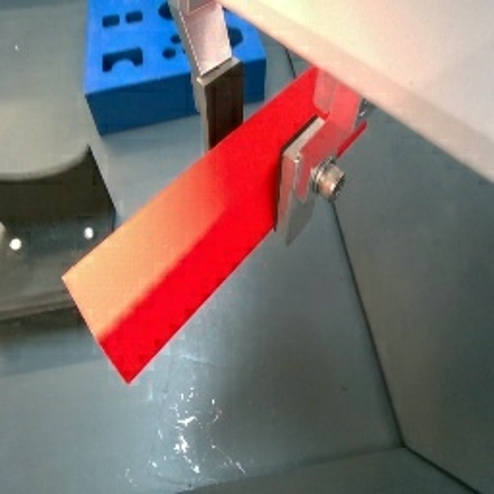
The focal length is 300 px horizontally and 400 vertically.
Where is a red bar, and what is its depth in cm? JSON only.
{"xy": [139, 286], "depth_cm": 10.1}
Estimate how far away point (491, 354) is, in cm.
20.7
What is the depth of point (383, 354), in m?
0.266
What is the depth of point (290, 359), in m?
0.276
